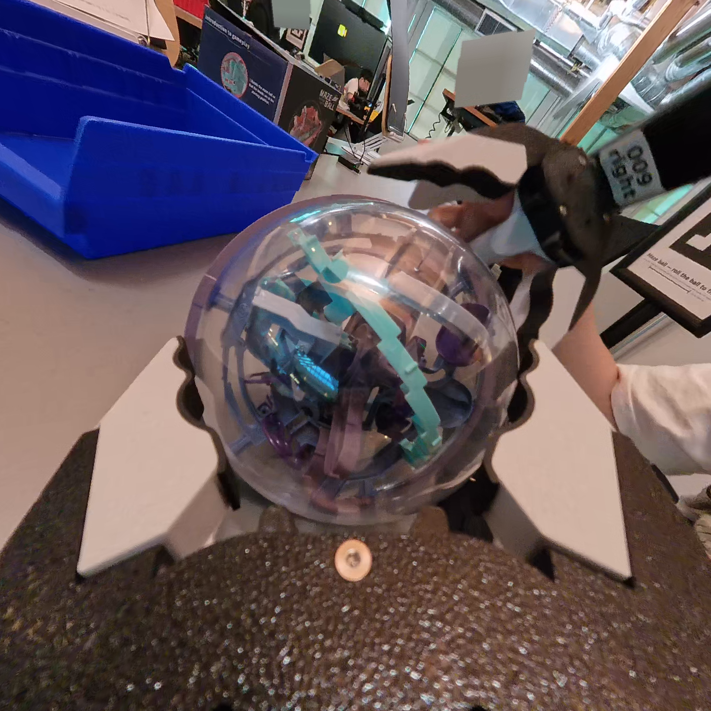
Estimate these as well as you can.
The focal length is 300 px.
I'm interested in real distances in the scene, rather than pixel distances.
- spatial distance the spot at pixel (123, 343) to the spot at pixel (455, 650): 23.2 centimetres
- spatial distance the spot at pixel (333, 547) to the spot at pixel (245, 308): 8.9 centimetres
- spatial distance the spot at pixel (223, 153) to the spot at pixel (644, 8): 557.0 centimetres
